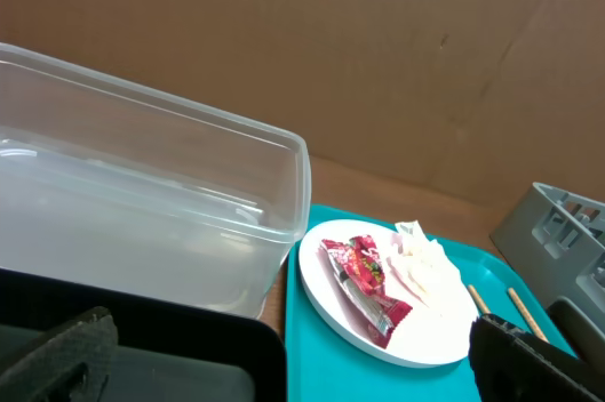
Give the sideways, vertical and forward/back distances from the fingertips to the teal tray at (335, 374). Round it. 3 centimetres right, 17 centimetres down and 12 centimetres forward in the hand's frame.
